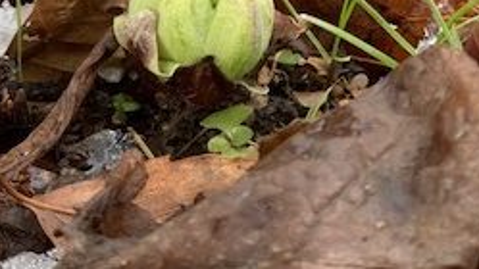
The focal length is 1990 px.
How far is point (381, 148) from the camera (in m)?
0.415
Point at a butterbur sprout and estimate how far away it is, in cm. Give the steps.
Location: (199, 14)
Opposite edges: (114, 22), (272, 8)
Size in pixels = sqrt((272 - 114)^2 + (22 - 8)^2) = 159 px
Actual size: about 3.7 cm
Depth = focal length * actual size / size in pixels = 1990 * 3.7 / 159 = 46.3 cm
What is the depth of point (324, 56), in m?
0.488
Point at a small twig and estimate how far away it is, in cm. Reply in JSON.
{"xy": [18, 152], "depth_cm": 45.9}
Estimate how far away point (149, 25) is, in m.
0.460
